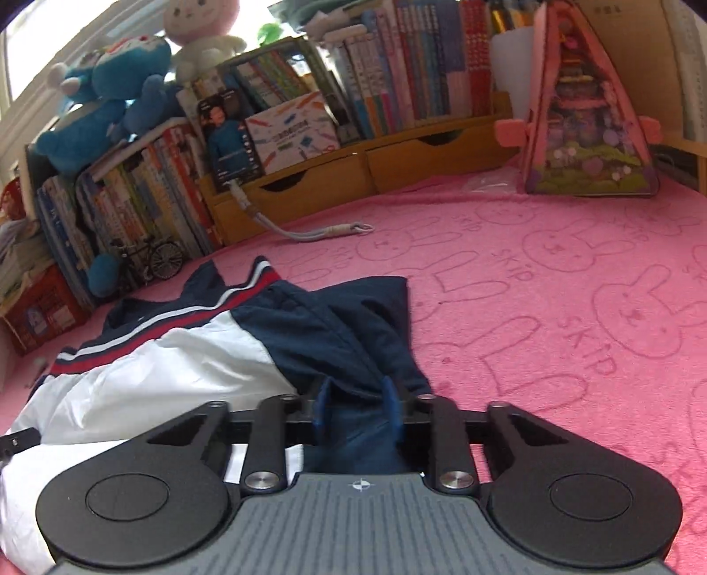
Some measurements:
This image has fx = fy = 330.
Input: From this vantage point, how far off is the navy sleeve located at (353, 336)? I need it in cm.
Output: 16.4 cm.
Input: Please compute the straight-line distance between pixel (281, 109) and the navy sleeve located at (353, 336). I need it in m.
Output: 0.394 m.
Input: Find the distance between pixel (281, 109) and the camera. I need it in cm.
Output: 40.4 cm.
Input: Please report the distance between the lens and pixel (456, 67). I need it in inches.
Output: 16.1 in.
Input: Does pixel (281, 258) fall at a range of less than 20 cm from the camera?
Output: No.
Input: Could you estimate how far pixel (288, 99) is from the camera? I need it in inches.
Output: 17.7 in.
